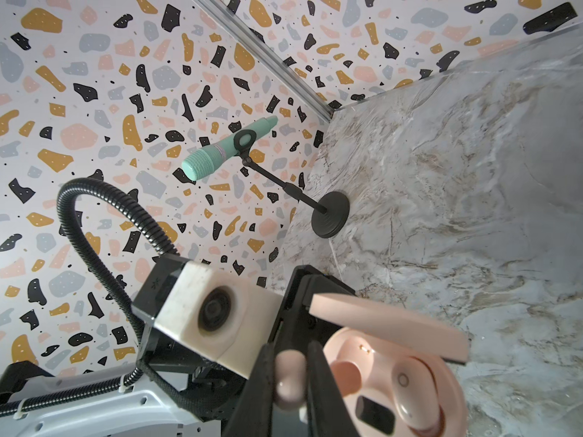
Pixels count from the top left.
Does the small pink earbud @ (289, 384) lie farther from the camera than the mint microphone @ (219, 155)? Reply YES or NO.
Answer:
NO
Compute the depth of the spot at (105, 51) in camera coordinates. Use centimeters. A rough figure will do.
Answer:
54 centimeters
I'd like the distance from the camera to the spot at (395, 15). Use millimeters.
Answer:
475 millimeters
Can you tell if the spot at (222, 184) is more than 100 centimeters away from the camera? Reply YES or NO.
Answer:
NO
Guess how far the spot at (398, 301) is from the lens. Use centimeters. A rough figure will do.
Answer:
40 centimeters
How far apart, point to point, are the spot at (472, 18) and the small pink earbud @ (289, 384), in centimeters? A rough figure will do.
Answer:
61 centimeters
